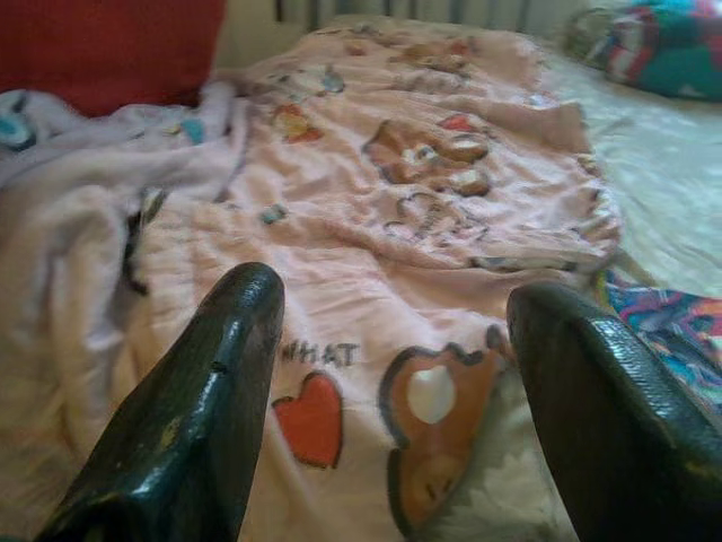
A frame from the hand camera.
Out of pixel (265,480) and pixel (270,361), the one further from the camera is pixel (265,480).
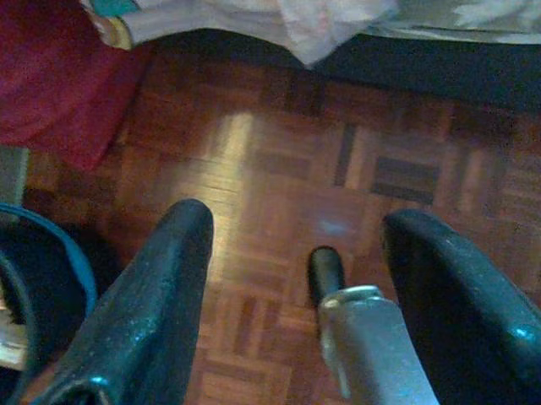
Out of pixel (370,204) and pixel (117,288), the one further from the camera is pixel (370,204).
